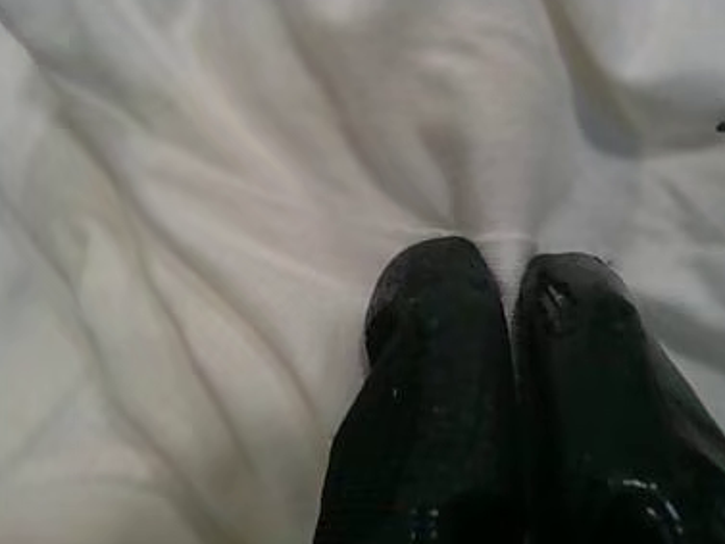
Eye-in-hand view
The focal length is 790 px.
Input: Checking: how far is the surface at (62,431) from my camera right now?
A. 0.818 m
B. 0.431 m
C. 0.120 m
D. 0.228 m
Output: C.
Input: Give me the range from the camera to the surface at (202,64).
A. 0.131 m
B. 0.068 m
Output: A.
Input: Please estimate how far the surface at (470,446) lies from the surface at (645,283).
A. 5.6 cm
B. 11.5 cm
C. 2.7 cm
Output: A.
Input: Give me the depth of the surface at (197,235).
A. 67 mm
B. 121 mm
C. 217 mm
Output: B.
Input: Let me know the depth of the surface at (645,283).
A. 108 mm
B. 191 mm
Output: A.
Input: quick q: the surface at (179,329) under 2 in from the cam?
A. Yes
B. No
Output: B.
